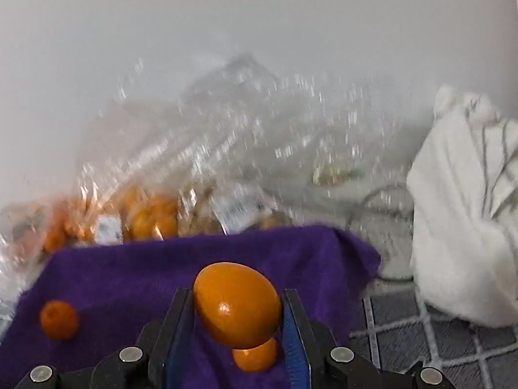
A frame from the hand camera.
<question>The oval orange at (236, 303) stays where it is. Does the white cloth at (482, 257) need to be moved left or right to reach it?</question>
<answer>Left.</answer>
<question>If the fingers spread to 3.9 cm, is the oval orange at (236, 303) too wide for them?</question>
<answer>No.</answer>
